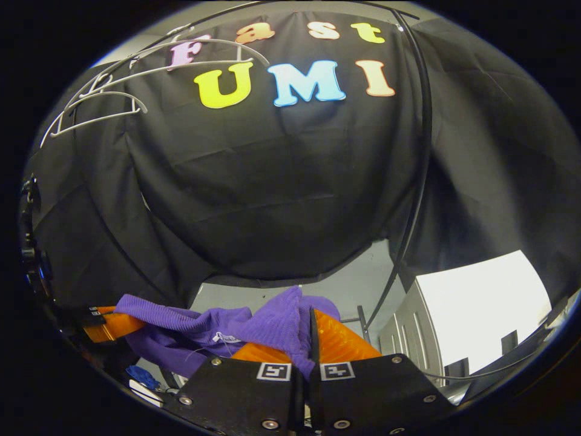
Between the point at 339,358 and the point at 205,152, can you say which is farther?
the point at 205,152

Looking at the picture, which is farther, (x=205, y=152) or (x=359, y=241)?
(x=359, y=241)

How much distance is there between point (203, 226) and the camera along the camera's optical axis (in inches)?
43.87

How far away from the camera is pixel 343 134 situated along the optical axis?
2.939 feet

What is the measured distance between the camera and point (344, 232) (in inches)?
46.27

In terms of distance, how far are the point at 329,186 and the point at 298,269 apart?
2.098 feet

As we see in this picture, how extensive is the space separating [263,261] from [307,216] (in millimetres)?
442

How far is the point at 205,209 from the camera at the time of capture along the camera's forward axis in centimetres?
106.6

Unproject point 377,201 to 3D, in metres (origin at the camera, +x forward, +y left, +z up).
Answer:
(1.153, -0.559, 0.120)

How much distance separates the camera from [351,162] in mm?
972

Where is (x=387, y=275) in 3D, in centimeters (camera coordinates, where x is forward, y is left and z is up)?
(111.9, -63.2, -42.9)

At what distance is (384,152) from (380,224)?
0.57 meters

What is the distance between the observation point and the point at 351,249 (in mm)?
1263

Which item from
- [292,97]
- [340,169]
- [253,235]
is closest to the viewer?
[292,97]

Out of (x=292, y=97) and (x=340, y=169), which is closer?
(x=292, y=97)

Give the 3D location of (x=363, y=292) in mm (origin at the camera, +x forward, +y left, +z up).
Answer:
(1048, -440, -520)

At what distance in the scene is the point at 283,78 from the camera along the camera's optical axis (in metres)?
0.75

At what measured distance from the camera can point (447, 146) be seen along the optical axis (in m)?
0.67

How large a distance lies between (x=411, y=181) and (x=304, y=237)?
0.78 m

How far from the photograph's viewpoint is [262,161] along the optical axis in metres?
0.96

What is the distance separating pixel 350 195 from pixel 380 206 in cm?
28.4

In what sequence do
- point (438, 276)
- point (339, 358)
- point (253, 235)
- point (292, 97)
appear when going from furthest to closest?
point (253, 235) > point (292, 97) > point (438, 276) > point (339, 358)

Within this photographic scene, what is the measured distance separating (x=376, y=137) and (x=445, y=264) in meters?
0.91
